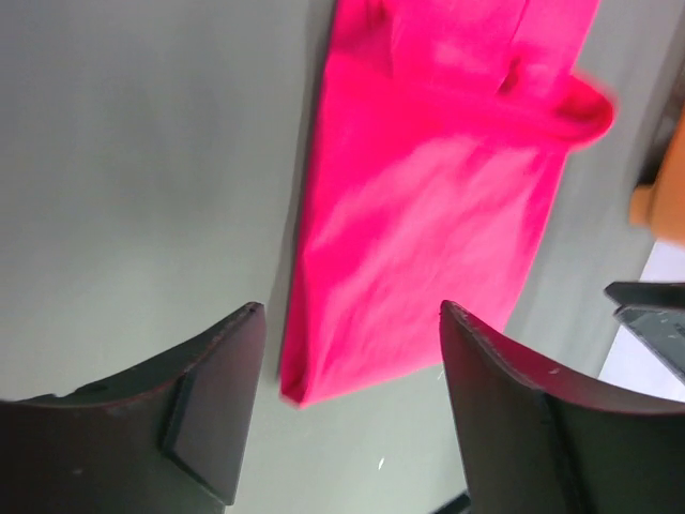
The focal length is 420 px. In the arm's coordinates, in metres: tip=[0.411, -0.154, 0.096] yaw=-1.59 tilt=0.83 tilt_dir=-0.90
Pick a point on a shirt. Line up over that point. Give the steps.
Shirt: pixel (429, 193)
Where the gripper would land: (250, 253)
Offset right in the picture ≈ 0.110 m
Offset up in the picture ≈ 0.016 m
Picture right, in the arm's axes = (cos(yaw), sin(yaw)) = (cos(-1.59), sin(-1.59)) = (-0.019, -1.000)
Picture up, in the arm's axes = (-sin(yaw), cos(yaw)) = (1.000, -0.019)
Move = offset right * picture right + offset up * picture up = 0.110 * (-0.019, -1.000) + 0.016 * (1.000, -0.019) = (0.014, -0.110) m
Goal = tip + move = (0.411, -0.154) + (0.014, -0.110) = (0.425, -0.264) m
Distance to move = sqrt(0.014^2 + (-0.110)^2) = 0.111 m
Lined up before the move (within 0.02 m)? 0.111 >= 0.02, so no
